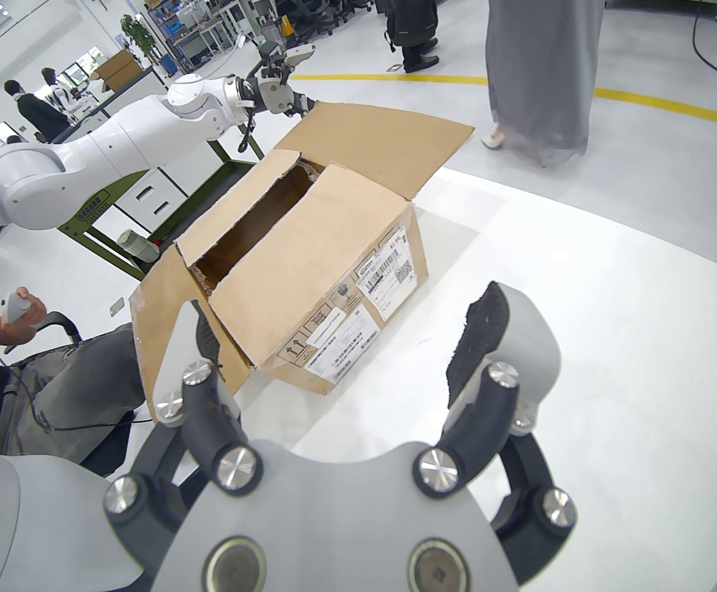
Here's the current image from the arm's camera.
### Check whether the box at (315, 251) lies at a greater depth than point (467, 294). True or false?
false

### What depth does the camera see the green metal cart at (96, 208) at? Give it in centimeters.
approximately 71.1 cm

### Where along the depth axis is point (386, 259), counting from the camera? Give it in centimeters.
approximately 30.2 cm

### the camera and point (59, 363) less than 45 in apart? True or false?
true

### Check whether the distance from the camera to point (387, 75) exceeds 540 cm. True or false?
false

